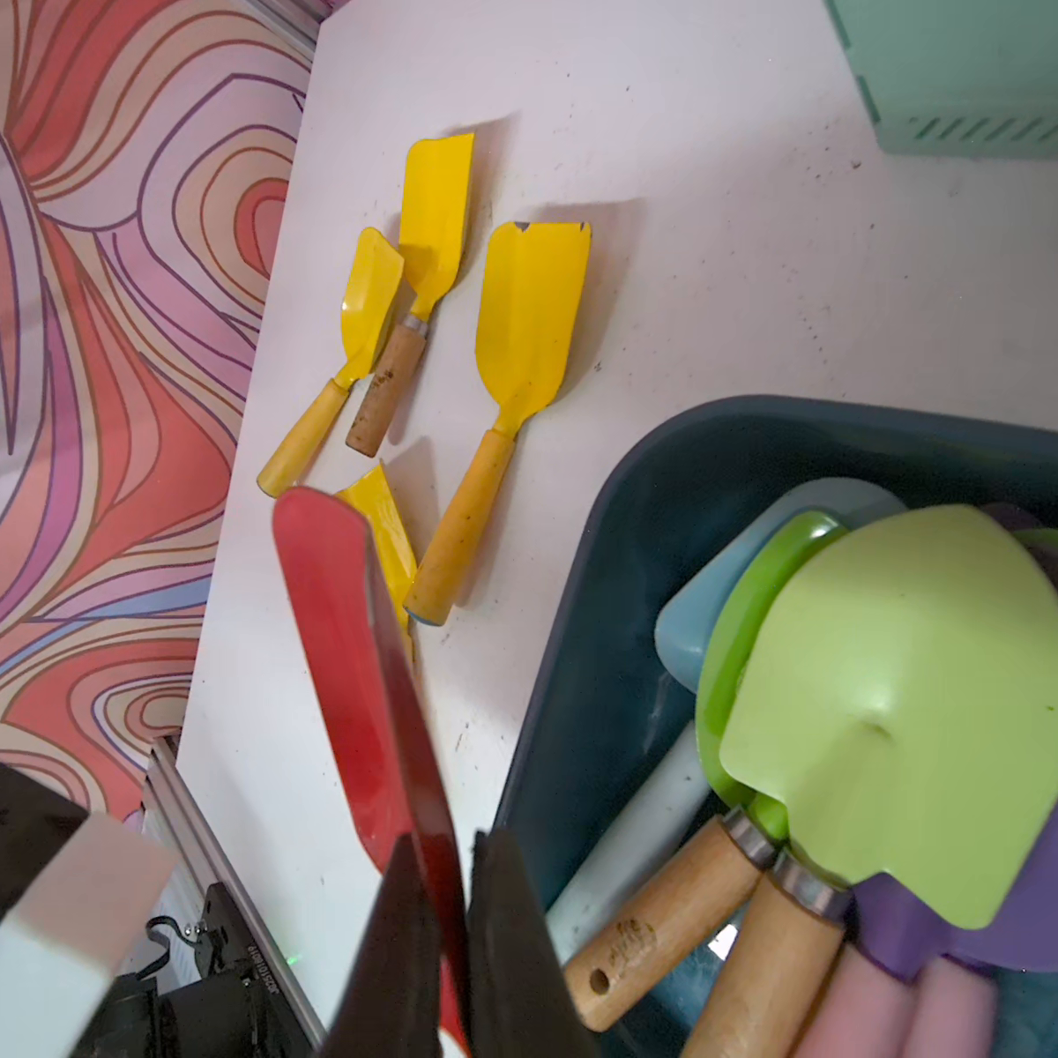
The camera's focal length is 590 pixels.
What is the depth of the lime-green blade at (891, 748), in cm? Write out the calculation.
Physical size ~ 9.8 cm
Opposite edges: (829, 873), (1000, 529)
Apparent size = sqrt((1000 - 829)**2 + (873 - 529)**2) = 384 px
Distance = focal length * physical size / apparent size = 590 * 9.8 / 384 = 15.1 cm
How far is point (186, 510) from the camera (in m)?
0.641
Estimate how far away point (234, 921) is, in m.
0.470
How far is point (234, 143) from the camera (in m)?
0.600
